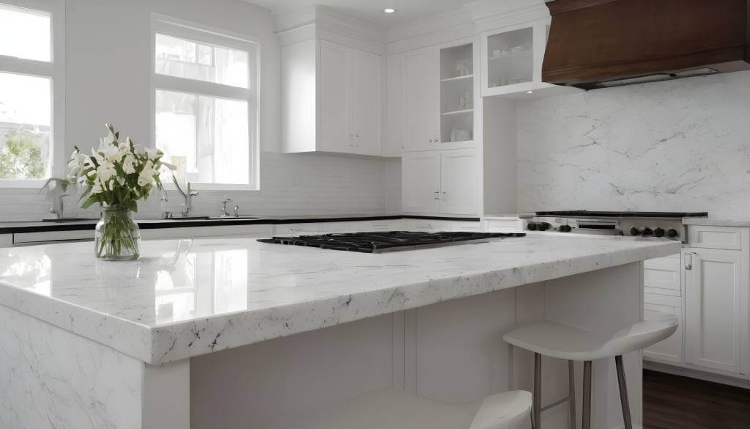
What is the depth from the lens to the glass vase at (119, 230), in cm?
165.4
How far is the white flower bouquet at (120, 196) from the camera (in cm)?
164.8
